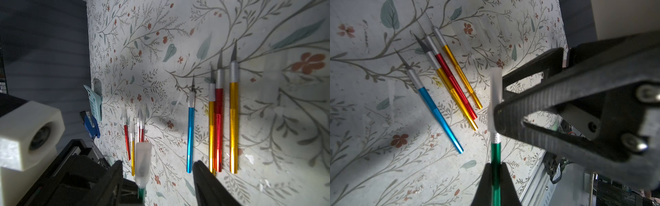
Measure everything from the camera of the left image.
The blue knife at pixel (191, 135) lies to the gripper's right.
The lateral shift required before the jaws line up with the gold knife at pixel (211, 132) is 6.2 centimeters to the right.
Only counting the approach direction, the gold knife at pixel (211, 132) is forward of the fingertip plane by 4.9 centimeters.
